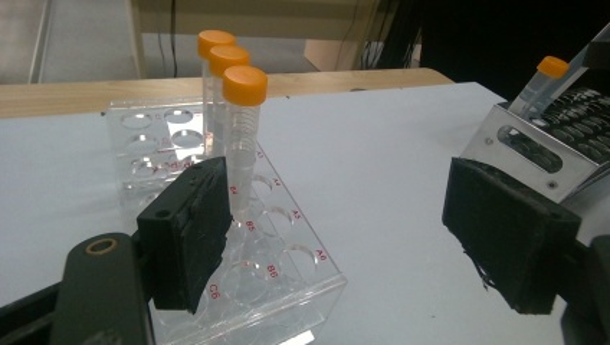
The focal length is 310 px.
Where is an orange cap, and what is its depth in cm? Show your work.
Location: (245, 78)
Endpoints: (223, 86), (266, 86)
Size in the image = 266 - 223 = 43 px
Actual size: about 1.9 cm
Distance from the camera = focal length * actual size / size in the image = 310 * 1.9 / 43 = 13.7 cm
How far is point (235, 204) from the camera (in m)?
0.153
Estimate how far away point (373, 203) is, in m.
0.276
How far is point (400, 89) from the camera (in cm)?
47.8
